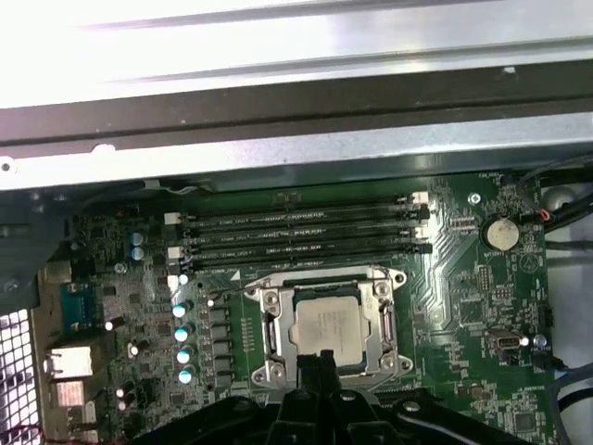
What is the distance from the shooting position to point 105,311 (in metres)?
0.233

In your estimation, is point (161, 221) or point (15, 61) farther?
point (15, 61)

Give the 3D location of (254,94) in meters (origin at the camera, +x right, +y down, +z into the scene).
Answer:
(-0.009, -0.030, 0.082)

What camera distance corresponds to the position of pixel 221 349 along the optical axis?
0.227 metres

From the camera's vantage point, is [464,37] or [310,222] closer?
[310,222]

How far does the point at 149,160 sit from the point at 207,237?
0.492 feet

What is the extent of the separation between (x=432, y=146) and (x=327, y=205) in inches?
5.82

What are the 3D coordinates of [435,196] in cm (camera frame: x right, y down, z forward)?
(8.9, -1.9, 23.3)

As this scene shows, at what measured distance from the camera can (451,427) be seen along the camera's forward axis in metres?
0.098

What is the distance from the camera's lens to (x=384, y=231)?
230mm

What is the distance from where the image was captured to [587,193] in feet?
0.813

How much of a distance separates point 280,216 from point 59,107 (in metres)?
0.156

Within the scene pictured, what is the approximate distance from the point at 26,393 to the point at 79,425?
0.148 ft

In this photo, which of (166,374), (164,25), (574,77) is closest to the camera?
(574,77)

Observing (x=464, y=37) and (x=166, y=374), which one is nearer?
(x=166, y=374)

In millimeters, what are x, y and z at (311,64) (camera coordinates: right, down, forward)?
(12, -114, 258)

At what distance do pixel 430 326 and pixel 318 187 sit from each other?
11.4 cm

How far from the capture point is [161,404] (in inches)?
9.21

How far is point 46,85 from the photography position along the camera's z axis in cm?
25.7

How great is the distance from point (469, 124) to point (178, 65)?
23.1cm

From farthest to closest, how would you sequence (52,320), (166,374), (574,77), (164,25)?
(164,25), (166,374), (52,320), (574,77)

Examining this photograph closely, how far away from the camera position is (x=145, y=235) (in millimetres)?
232

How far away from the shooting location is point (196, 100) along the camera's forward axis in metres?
0.082
